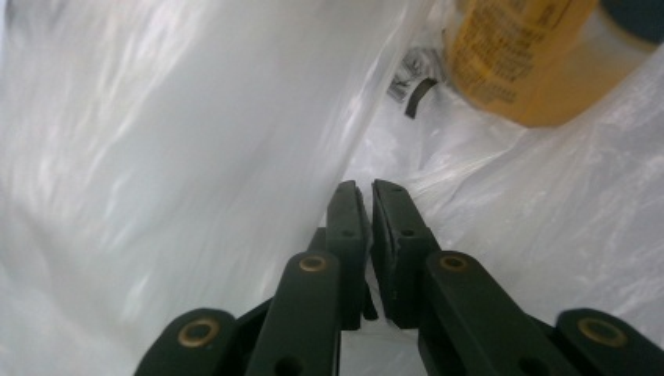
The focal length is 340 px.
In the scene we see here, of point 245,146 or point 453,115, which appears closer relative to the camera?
point 453,115

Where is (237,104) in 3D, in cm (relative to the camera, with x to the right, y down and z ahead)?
(-4.7, -4.2, 16.8)

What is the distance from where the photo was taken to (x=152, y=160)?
0.541 ft

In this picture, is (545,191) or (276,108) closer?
(545,191)

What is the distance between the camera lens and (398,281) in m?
0.078

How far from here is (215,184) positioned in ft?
0.525

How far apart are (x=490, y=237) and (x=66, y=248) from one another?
18.7 centimetres

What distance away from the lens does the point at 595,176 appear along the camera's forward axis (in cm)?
11.6

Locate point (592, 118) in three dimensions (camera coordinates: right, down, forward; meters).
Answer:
(0.096, -0.026, 0.124)

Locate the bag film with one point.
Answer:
(194,118)

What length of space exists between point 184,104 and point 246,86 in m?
0.033

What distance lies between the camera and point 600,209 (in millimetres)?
113

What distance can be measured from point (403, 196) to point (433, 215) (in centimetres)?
3.4

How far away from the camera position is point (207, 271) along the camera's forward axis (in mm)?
149

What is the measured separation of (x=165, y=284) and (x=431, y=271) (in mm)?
125

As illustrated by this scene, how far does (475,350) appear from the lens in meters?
0.050

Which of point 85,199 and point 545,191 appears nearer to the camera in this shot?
point 545,191

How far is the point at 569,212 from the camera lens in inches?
4.50
